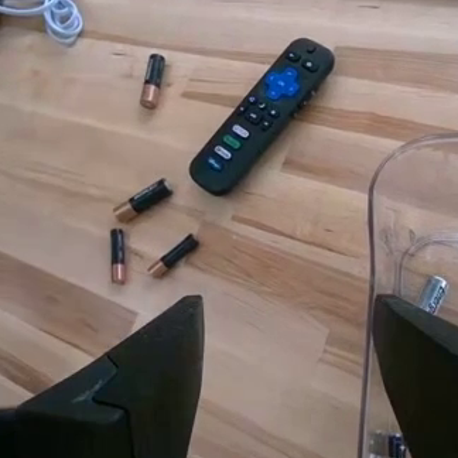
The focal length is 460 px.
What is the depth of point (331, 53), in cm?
34.3
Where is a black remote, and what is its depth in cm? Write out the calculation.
Position in the image: (282, 92)
Opposite edges: (202, 186), (321, 45)
Apparent span = sqrt((321 - 202)^2 + (186 - 45)^2) = 185 px
Real span: about 13.9 cm
Distance = focal length * real span / apparent span = 460 * 13.9 / 185 = 34.6 cm
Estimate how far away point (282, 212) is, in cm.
33.6
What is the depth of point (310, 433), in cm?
28.4
